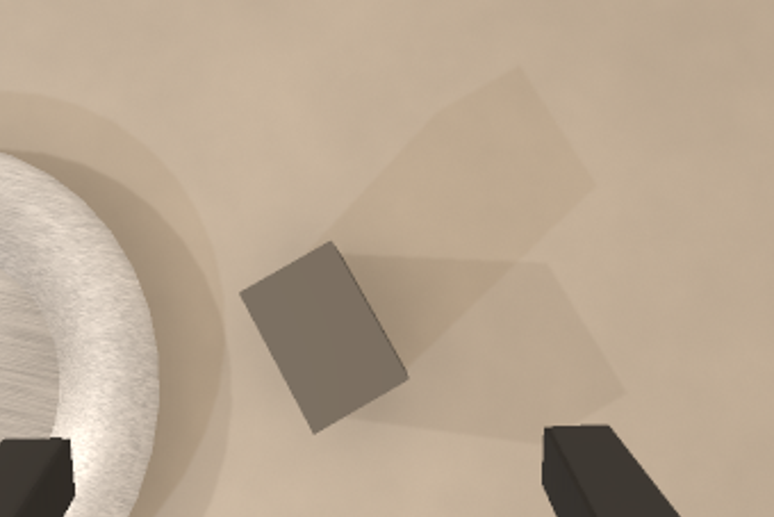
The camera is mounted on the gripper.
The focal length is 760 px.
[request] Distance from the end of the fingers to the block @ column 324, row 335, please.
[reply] Approximately 5.3 in.
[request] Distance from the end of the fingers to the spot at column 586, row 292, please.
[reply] Approximately 8.3 in.
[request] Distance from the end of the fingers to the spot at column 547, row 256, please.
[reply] Approximately 8.2 in.
